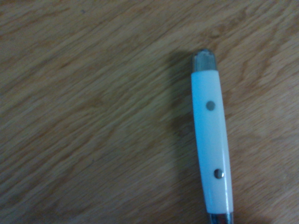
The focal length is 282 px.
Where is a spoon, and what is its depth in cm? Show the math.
Position in the image: (212, 140)
Opposite edges: (196, 139), (226, 135)
Size in the image = sqrt((226 - 196)**2 + (139 - 135)**2) = 30 px
True size ~ 1.5 cm
Distance from the camera = focal length * true size / size in the image = 282 * 1.5 / 30 = 14.1 cm
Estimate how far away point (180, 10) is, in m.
0.16
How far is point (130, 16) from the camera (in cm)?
16.0
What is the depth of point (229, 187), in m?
0.14
